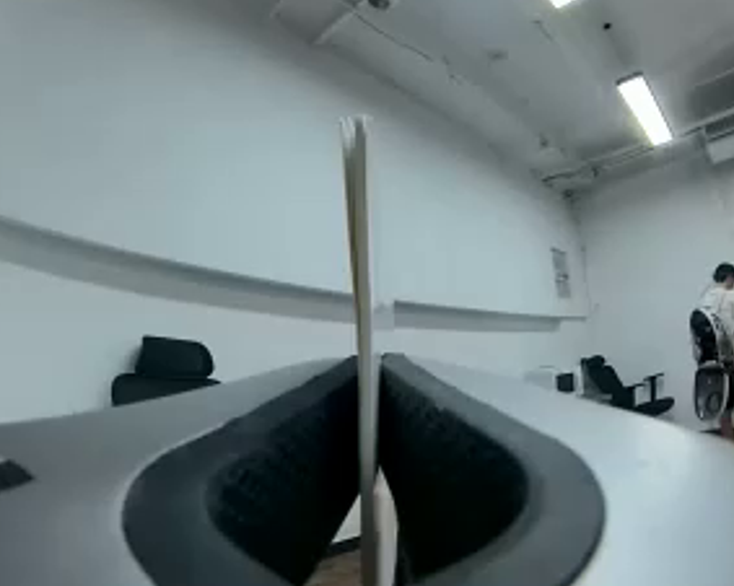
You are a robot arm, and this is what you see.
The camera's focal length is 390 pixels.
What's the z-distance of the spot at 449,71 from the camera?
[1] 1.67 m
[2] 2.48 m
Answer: 2
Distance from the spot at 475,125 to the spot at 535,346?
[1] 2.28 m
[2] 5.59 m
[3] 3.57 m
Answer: 1
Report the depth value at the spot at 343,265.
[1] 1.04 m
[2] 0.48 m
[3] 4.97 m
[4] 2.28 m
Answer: 4
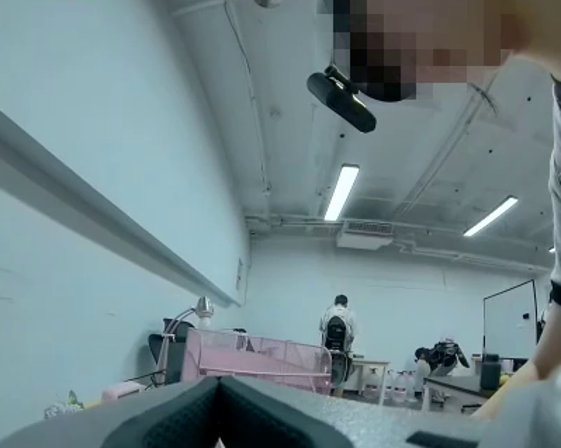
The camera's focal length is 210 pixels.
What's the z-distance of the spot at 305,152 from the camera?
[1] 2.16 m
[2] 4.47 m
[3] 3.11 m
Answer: 3
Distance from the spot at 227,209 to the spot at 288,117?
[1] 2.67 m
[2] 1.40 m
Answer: 2
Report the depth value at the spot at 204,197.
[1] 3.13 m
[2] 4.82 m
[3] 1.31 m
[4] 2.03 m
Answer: 4
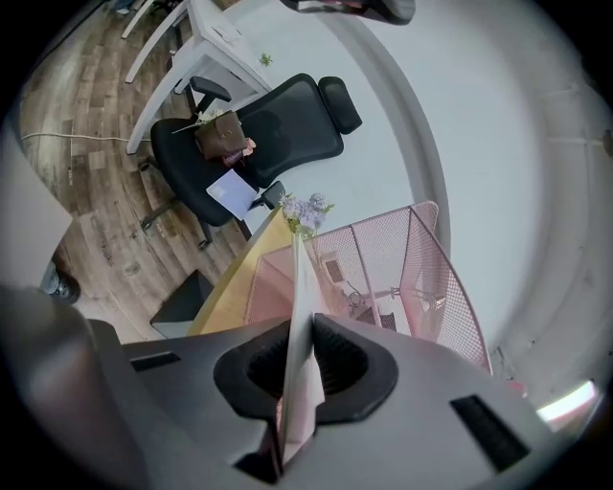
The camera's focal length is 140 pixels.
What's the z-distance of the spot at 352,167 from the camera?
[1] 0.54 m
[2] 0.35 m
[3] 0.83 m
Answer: 3
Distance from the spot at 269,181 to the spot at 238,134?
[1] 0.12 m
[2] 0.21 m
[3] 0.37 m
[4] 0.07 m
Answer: 3
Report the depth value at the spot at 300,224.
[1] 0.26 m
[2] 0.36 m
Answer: 2
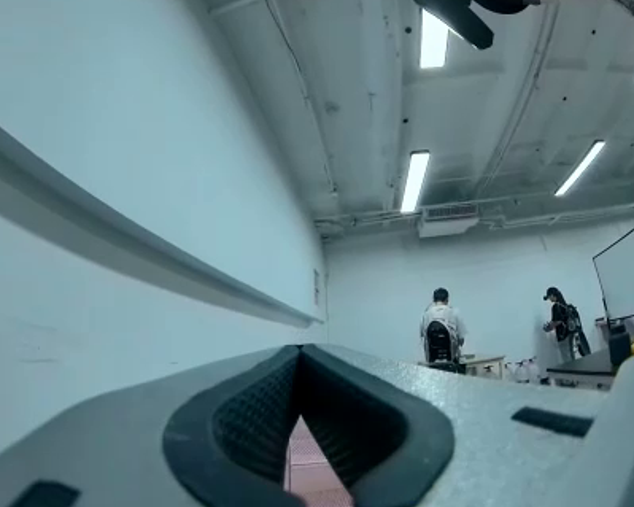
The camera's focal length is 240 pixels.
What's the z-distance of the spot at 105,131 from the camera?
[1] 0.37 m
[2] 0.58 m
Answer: 2
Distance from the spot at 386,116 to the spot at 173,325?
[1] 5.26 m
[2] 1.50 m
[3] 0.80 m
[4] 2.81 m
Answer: 4
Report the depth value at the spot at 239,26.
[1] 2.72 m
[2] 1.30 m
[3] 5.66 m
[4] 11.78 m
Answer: 2
